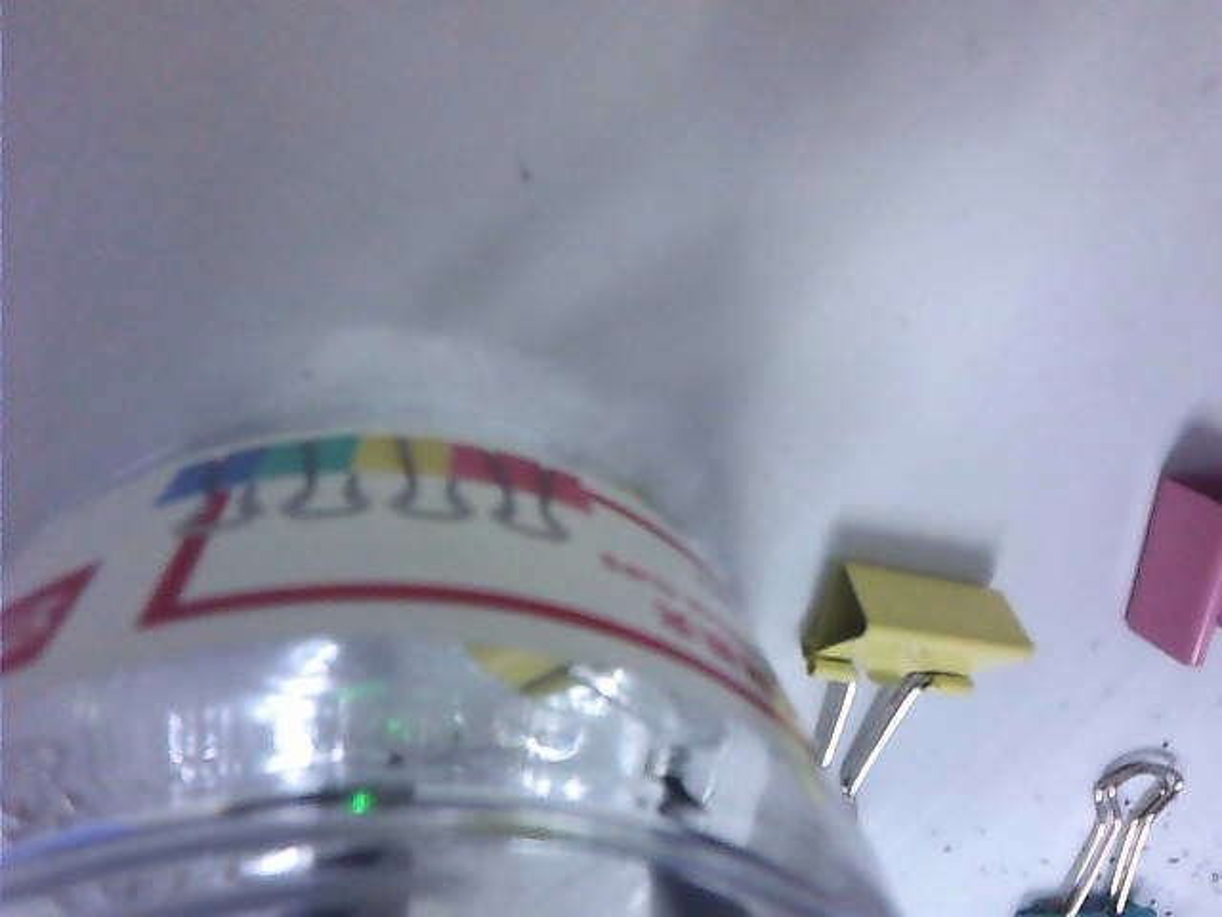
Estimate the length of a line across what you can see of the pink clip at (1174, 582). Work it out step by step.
Physical size: about 2.6 cm
Edge pixels: (1172, 655), (1179, 478)
Size in pixels = sqrt((1179 - 1172)^2 + (655 - 478)^2) = 177 px
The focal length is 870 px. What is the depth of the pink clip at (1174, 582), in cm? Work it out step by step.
Distance = focal length * physical size / size in pixels = 870 * 2.6 / 177 = 12.8 cm
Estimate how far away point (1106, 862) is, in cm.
16.3
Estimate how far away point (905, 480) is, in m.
0.119
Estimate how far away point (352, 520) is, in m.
0.075
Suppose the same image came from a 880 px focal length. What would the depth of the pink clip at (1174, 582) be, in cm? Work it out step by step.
Distance = focal length * physical size / size in pixels = 880 * 2.6 / 177 = 12.9 cm
